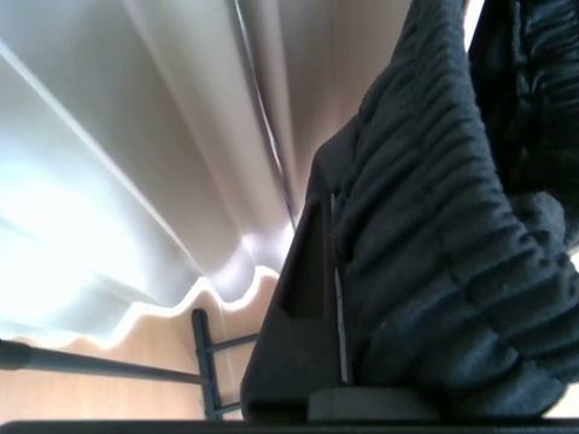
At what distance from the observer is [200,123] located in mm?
551

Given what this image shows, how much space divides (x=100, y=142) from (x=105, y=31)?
0.603 ft

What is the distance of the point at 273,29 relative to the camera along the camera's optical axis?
0.43 metres

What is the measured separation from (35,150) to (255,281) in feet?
2.42

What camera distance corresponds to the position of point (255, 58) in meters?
0.46

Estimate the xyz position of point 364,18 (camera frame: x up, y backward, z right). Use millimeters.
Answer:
(227, -438, 86)

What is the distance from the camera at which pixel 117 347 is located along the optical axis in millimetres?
1163

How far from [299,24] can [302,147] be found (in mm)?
234

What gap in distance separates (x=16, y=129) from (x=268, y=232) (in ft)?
1.67

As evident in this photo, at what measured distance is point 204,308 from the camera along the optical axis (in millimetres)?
1207

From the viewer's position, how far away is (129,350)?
3.792 ft

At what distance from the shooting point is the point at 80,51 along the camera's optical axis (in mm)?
424

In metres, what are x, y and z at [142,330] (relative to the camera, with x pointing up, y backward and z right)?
(-0.331, -1.176, -0.422)

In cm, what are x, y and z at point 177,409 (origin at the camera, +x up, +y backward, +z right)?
(-53.1, -110.5, -30.5)

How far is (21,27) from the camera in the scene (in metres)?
0.39

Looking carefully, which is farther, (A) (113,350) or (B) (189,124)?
(A) (113,350)

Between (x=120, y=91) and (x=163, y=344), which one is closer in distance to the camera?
(x=120, y=91)

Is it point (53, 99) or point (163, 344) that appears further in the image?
point (163, 344)

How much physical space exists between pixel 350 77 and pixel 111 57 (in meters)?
0.28

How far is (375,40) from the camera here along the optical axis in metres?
0.47

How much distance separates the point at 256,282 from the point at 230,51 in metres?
0.85
